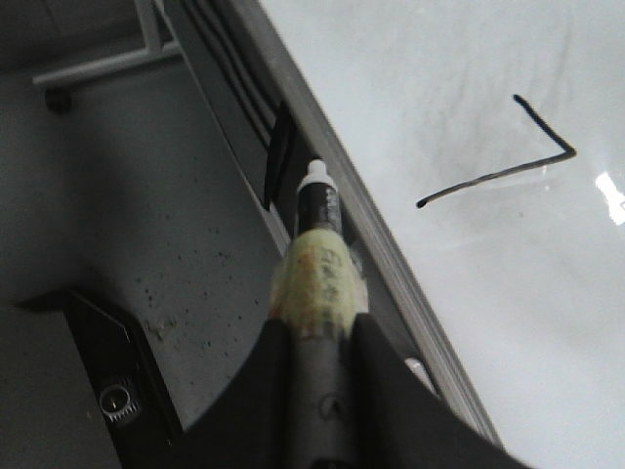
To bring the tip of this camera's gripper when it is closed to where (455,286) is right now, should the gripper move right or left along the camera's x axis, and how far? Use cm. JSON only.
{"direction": "right", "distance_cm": 7.7}

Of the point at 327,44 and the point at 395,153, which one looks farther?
the point at 327,44

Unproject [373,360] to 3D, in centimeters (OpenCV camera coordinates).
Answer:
(1.1, 2.6, 9.2)

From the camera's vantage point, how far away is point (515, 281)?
0.814 feet

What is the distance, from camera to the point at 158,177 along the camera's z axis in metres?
1.15

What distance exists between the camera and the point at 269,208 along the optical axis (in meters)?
0.68

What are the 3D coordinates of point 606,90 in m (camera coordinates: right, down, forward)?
(0.132, -0.061, 0.219)

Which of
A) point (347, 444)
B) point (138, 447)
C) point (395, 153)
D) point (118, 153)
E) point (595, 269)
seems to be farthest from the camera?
point (118, 153)

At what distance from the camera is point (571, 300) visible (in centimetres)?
23.3

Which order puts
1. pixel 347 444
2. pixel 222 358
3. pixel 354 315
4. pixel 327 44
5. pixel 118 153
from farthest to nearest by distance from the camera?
pixel 118 153
pixel 222 358
pixel 327 44
pixel 354 315
pixel 347 444

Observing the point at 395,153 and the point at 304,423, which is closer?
the point at 304,423

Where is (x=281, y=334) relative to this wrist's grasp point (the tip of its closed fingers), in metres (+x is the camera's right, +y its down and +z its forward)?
(-0.008, -0.008, -0.013)

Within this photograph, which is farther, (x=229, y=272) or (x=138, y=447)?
(x=229, y=272)

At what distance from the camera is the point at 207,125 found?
47.78 inches

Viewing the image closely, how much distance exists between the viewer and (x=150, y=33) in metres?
1.16

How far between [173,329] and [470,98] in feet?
3.02

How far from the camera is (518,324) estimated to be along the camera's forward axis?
0.816ft

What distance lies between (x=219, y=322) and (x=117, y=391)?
0.28 m

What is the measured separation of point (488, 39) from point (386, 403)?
8.79 inches

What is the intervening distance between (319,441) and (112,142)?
1.22 meters

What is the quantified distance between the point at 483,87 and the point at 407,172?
2.37 inches

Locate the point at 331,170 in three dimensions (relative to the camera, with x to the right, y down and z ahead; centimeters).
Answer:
(1.0, -3.4, 30.4)

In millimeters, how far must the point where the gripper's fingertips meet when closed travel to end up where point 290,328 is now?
13

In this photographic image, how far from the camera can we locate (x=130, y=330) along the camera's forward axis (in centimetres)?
93.4

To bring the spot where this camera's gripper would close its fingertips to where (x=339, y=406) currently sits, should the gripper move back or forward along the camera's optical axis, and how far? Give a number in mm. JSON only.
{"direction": "back", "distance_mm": 29}

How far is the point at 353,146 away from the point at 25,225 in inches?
40.25

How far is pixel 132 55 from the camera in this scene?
121.3 centimetres
